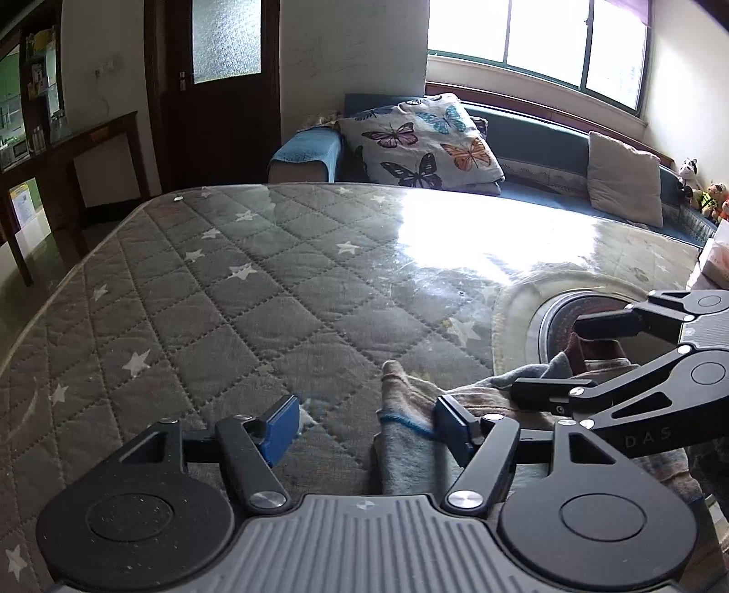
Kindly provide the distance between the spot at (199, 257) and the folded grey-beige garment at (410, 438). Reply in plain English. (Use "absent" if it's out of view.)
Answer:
Just about 27.0 centimeters.
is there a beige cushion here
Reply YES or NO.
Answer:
YES.
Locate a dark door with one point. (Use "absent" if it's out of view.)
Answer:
(219, 86)
